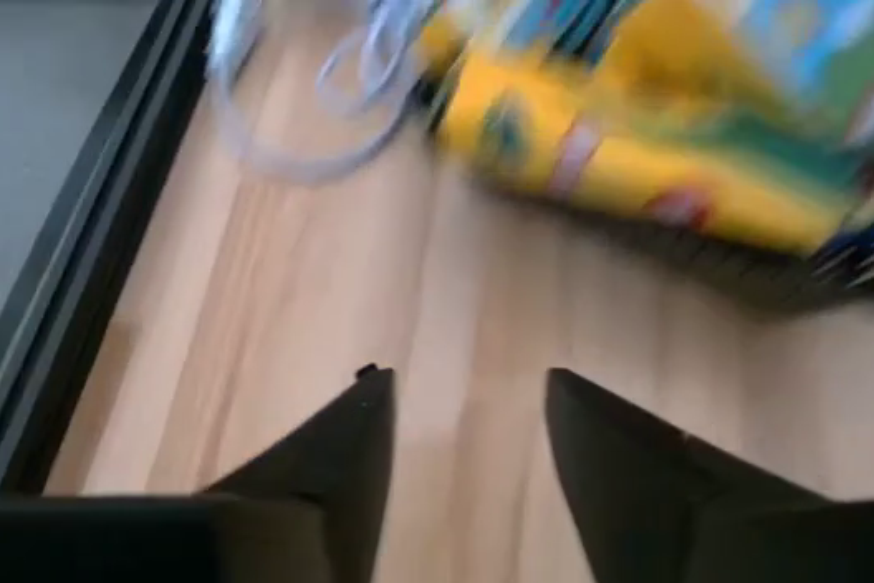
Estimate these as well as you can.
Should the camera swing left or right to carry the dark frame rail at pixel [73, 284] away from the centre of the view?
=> right
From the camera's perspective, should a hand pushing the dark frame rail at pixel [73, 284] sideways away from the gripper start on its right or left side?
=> right
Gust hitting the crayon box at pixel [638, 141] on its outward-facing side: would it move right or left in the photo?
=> left
